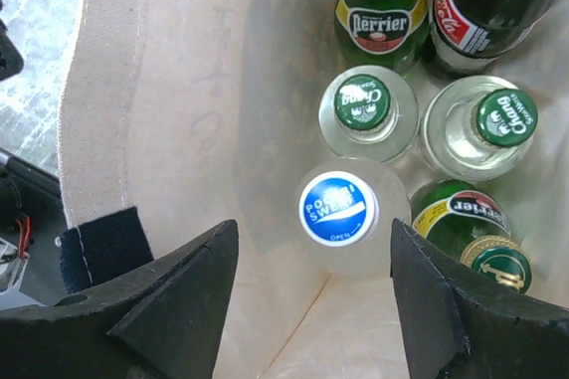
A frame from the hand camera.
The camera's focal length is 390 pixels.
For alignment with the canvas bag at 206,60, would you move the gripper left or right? Left, judging by the image.
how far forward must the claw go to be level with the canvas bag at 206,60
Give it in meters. Close to 0.077 m.
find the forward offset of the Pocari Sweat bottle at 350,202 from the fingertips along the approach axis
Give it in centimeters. Estimated 0.8 cm.
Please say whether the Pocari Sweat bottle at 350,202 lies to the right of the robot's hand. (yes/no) yes
